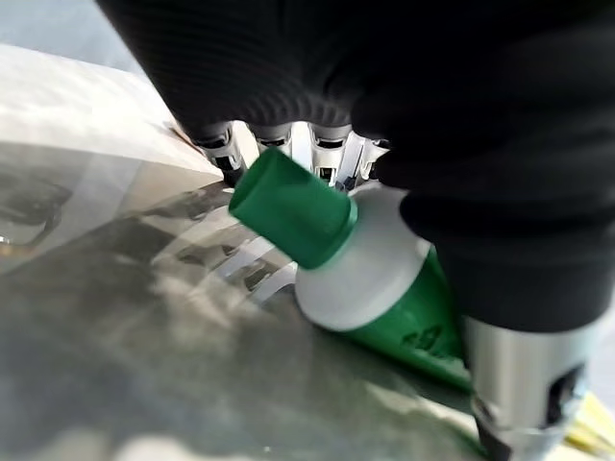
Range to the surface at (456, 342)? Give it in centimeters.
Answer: 10.1 cm.
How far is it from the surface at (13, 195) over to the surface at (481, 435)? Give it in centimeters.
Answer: 20.1 cm.
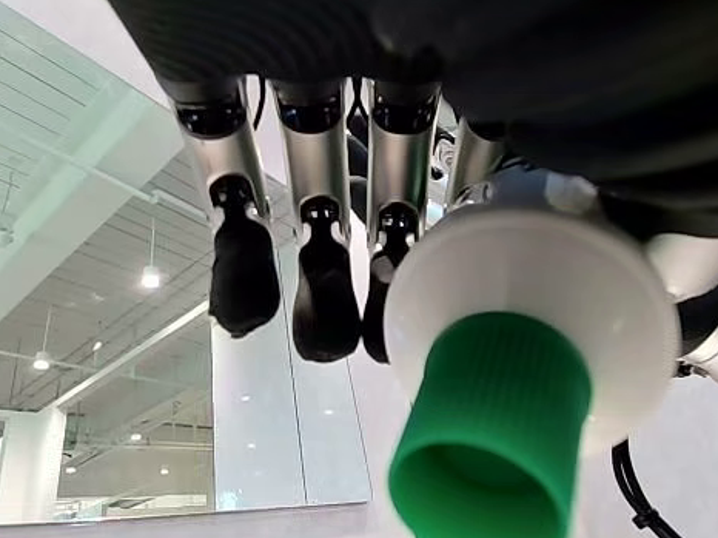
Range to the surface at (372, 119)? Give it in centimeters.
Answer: 11.5 cm.
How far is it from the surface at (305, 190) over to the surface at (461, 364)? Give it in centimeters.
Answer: 8.1 cm.
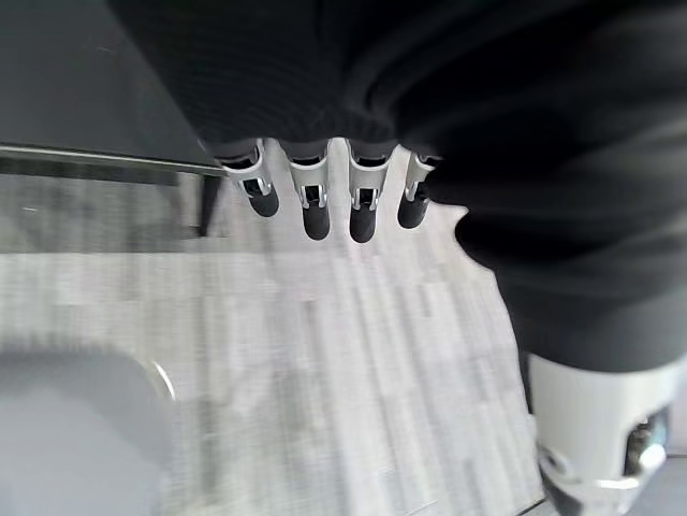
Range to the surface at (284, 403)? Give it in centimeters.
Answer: 60.9 cm.
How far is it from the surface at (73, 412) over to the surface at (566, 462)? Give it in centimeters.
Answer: 60.0 cm.
